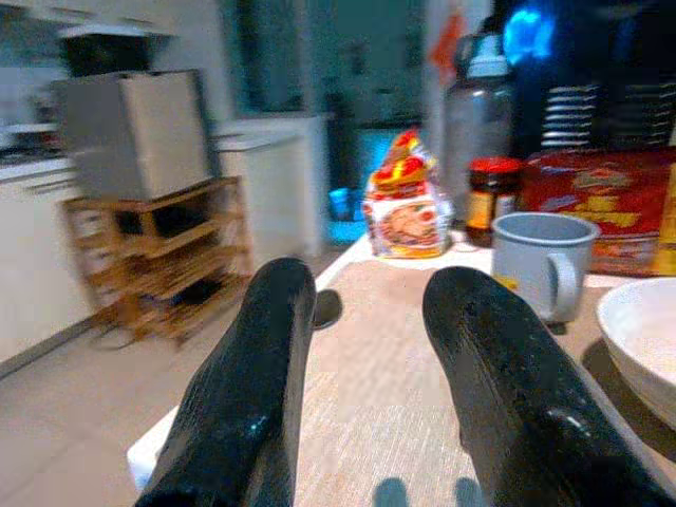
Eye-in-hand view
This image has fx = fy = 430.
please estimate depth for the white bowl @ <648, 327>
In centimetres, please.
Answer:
27.6 cm
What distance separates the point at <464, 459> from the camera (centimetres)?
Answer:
23.6 cm
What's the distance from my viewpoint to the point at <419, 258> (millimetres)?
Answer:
510 mm
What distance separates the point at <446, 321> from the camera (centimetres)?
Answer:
8.8 cm
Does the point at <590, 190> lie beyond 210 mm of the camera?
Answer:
yes
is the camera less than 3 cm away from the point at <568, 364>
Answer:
no
